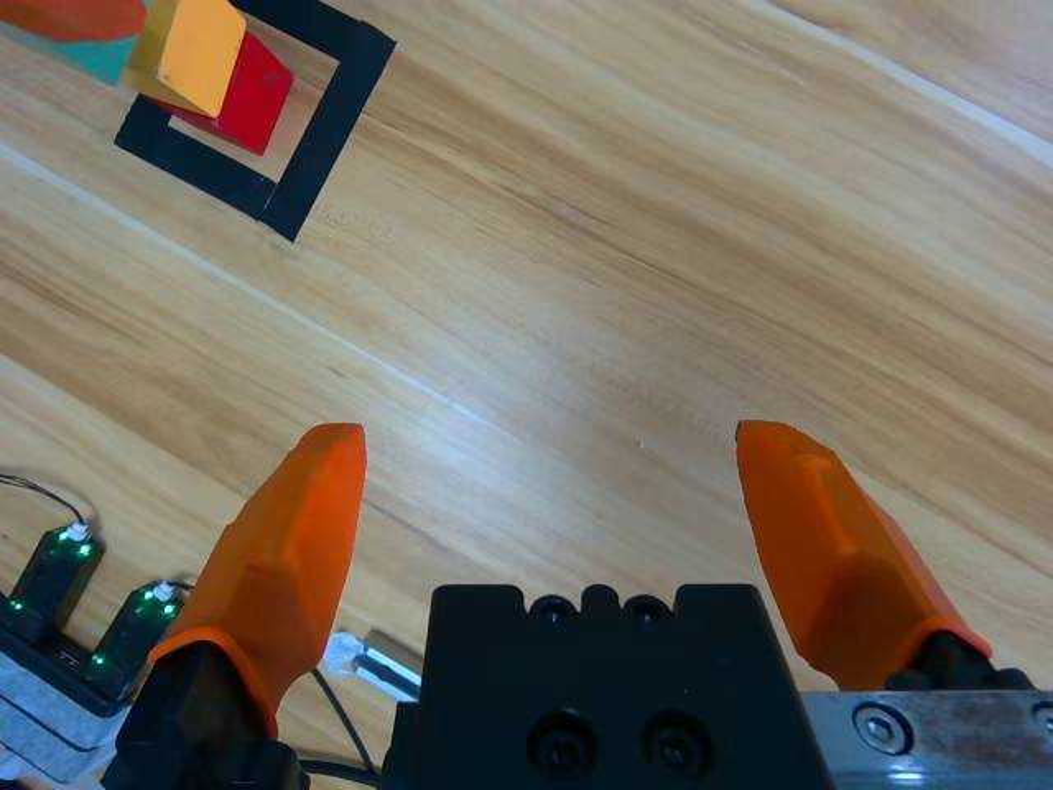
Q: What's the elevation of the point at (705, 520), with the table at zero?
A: Roughly 0.0 inches
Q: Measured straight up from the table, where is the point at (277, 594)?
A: Roughly 8.1 inches
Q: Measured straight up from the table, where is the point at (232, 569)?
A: Roughly 8.2 inches
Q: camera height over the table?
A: Roughly 11.5 inches
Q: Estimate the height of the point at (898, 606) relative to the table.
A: Roughly 7.8 inches
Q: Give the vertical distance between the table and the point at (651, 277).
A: Roughly 0.0 inches
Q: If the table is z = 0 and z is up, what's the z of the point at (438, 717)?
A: Roughly 9.0 inches
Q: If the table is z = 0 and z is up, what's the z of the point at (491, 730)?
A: Roughly 9.0 inches
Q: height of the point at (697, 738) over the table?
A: Roughly 8.9 inches
